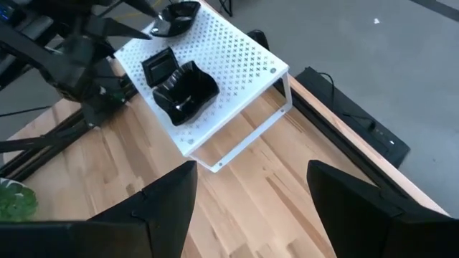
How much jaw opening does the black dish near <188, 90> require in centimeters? 8.8 cm
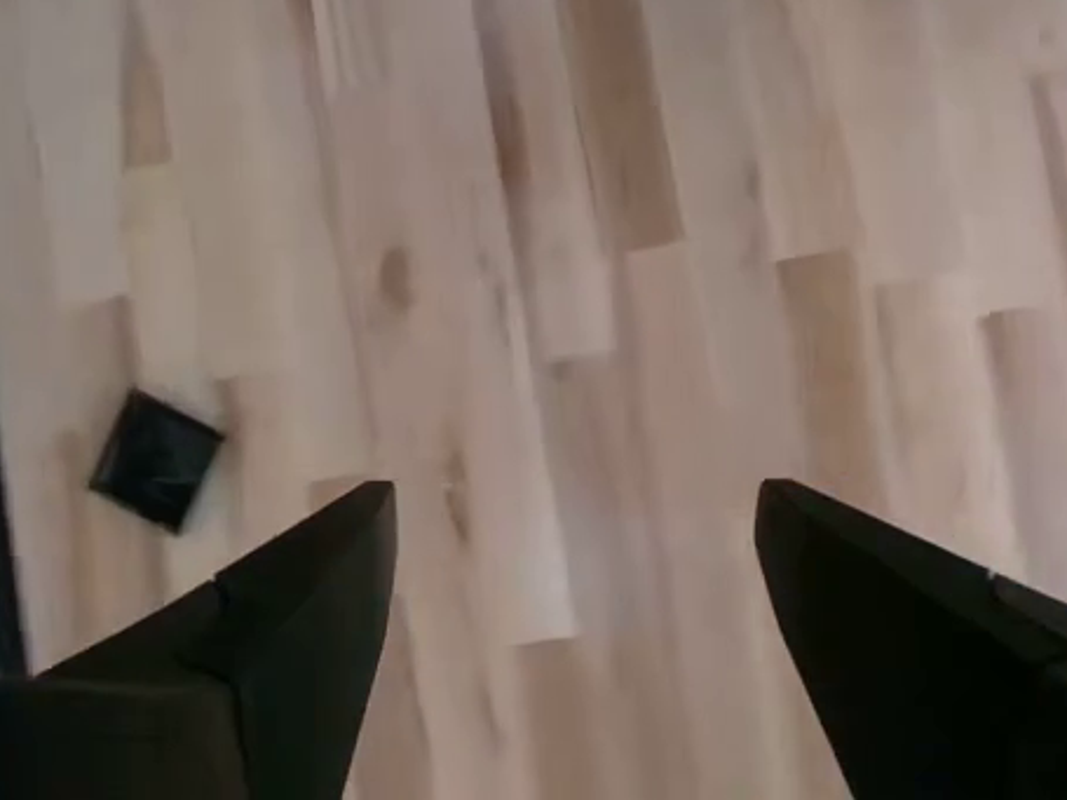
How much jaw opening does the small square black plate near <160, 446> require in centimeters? 5.7 cm
